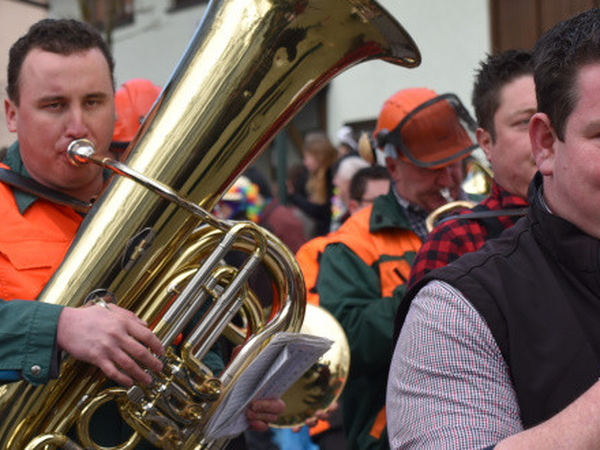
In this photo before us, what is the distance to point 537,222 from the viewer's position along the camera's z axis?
2438mm

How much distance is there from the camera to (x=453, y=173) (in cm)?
497

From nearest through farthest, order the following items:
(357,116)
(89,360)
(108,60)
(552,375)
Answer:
(552,375) → (89,360) → (108,60) → (357,116)

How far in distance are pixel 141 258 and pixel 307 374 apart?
3.43ft

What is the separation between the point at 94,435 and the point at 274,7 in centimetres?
105

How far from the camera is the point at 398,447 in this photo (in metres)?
2.39

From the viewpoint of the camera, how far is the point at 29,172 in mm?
3534

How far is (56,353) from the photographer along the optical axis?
3.10 metres

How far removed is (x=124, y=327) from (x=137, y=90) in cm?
264

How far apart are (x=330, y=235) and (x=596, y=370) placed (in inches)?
116

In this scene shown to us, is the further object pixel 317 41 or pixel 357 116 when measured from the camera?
pixel 357 116

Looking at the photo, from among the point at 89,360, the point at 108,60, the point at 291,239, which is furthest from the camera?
the point at 291,239

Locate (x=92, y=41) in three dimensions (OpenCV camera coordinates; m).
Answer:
(-0.50, -0.44, 3.59)

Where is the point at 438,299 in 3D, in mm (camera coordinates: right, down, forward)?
(217, 117, 2374)

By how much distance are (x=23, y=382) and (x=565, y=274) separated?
1320mm

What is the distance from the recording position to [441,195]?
491 centimetres

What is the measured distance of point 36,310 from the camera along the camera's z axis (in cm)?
312

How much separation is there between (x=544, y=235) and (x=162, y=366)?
1.06 meters

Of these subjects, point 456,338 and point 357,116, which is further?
point 357,116

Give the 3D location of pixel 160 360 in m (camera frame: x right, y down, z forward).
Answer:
(-0.29, 0.28, 3.14)

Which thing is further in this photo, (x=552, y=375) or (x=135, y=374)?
(x=135, y=374)

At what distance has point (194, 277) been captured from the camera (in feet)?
10.7

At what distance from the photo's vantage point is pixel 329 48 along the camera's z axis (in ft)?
11.5
